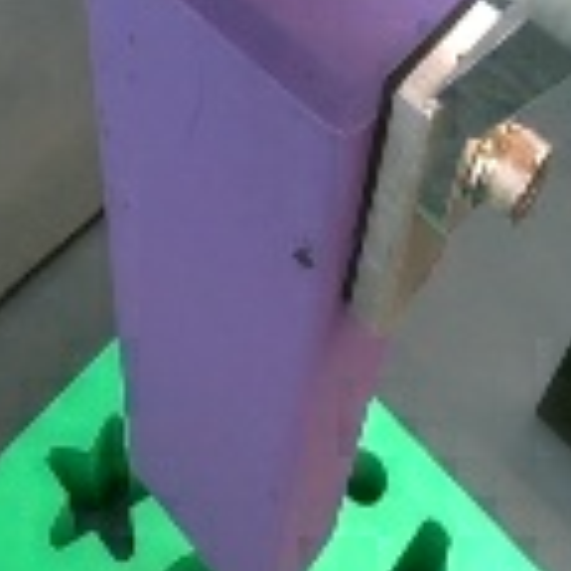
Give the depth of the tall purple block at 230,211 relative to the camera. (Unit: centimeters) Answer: It's about 14.2 centimeters away.
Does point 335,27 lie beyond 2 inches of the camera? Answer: yes
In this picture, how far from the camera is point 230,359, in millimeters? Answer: Roughly 167 millimeters.
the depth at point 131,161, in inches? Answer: Maybe 6.3 inches.
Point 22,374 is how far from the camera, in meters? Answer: Depth: 0.422 meters.
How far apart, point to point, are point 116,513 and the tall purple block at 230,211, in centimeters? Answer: They're about 27.4 centimeters apart.
